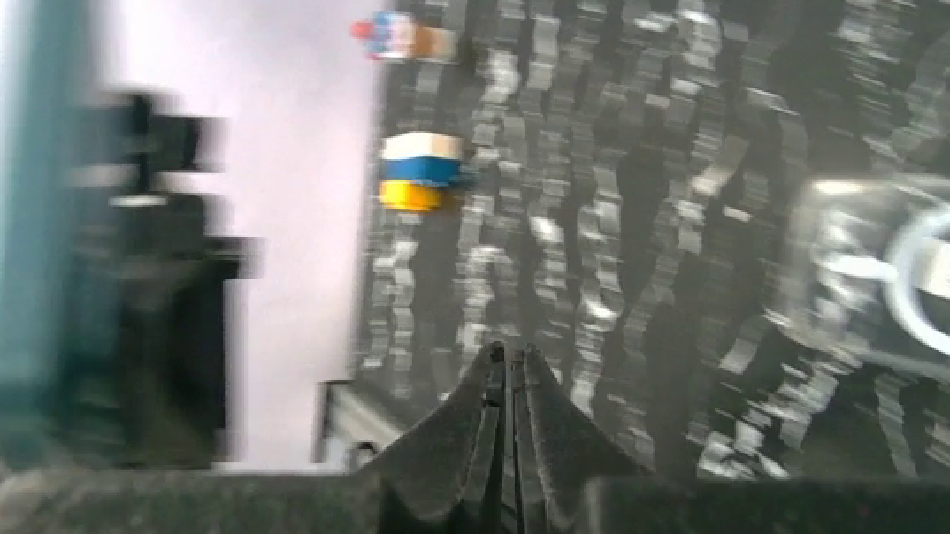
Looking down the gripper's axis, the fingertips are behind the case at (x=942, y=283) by 3.5 in.
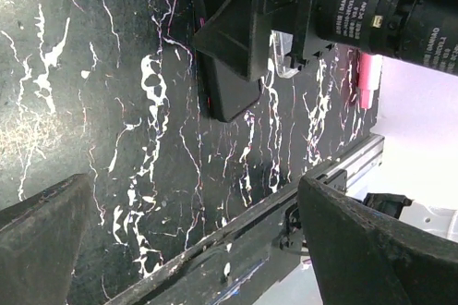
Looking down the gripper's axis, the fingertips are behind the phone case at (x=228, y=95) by 7.2 in.
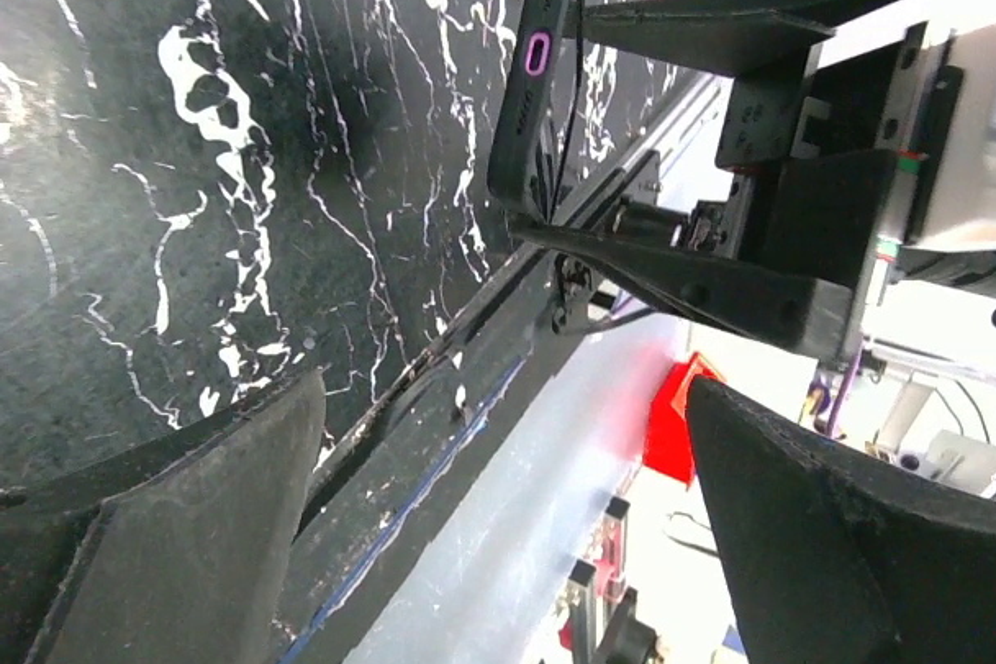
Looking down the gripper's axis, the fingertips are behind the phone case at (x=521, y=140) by 2.3 in.
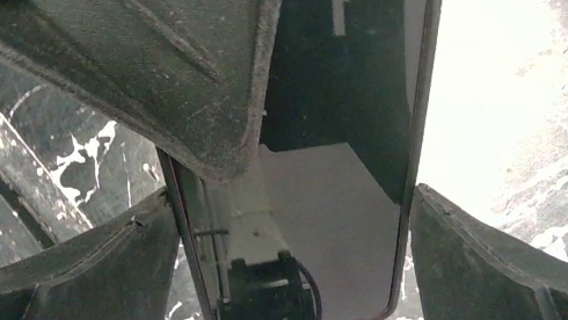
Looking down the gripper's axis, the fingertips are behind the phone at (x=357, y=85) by 0.3 in.
